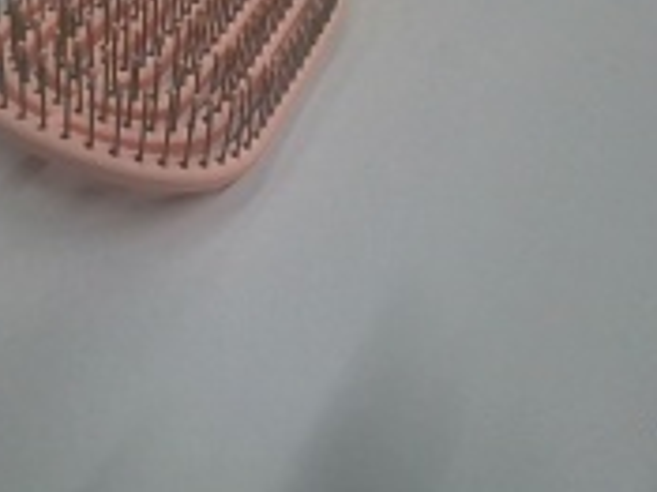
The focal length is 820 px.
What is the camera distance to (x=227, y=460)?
0.15 m

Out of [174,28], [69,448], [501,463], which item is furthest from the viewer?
[174,28]

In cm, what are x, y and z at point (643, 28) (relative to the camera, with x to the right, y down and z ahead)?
(9.3, -6.5, 26.0)

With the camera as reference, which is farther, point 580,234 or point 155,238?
point 580,234

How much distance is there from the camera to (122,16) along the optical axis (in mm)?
188

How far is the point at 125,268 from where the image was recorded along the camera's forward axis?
0.16 meters

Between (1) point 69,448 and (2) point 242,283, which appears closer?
(1) point 69,448

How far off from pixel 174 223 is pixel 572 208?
96mm

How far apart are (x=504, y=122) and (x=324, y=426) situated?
0.335 feet

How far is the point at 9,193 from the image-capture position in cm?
16.7

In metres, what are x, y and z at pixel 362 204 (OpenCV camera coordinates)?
(0.007, -0.010, 0.190)

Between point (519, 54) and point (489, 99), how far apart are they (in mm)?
24

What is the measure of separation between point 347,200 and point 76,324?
0.226ft

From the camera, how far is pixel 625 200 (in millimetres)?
213

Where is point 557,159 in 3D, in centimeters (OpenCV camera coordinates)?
(5.6, -2.2, 21.5)

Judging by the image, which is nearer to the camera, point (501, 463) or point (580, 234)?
point (501, 463)

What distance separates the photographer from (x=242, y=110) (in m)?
0.18

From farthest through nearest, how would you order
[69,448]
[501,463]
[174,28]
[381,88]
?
[381,88] > [174,28] > [501,463] > [69,448]

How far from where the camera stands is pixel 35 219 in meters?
0.17

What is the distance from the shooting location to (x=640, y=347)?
18.6 cm

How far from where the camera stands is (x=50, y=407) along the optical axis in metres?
0.14
